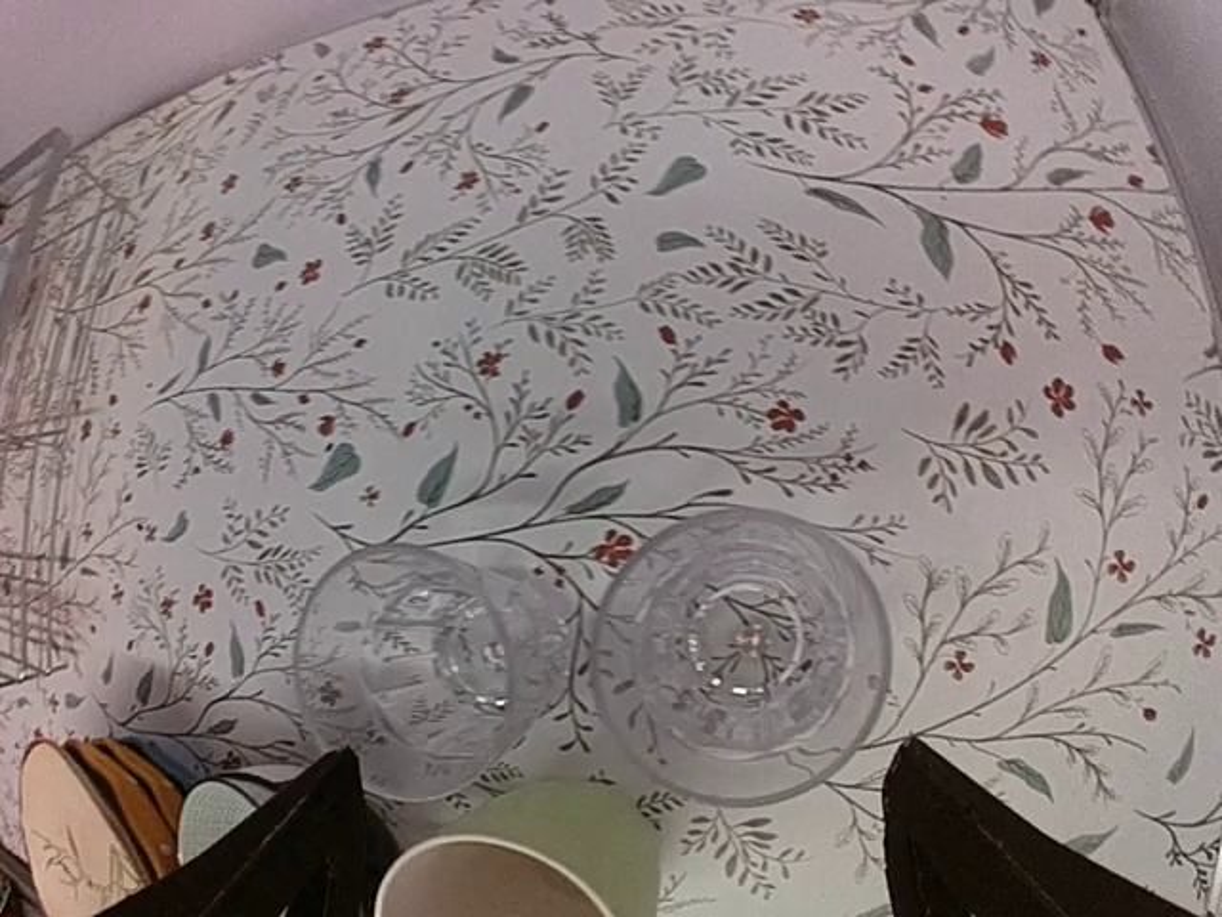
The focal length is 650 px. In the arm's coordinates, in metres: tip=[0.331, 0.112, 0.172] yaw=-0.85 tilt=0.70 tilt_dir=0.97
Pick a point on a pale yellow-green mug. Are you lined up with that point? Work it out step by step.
Pale yellow-green mug: pixel (558, 849)
Going straight down, the gripper lands at: (708, 676)
Error right in the image ~ -0.035 m
Error up in the image ~ -0.041 m
Image right, in the arm's axes = (cos(yaw), sin(yaw)) = (cos(-0.85), sin(-0.85)) = (0.660, -0.751)
Image up, in the arm's axes = (-sin(yaw), cos(yaw)) = (0.751, 0.660)
Move = error right * image right + error up * image up = -0.035 * (0.660, -0.751) + (-0.041) * (0.751, 0.660) = (-0.054, -0.001) m
Target = tip + move = (0.331, 0.112) + (-0.054, -0.001) = (0.277, 0.111) m
Length of the move = sqrt((-0.054)**2 + (-0.001)**2) = 0.054 m
Lined up (within 0.02 m)? 0.054 >= 0.02, so no
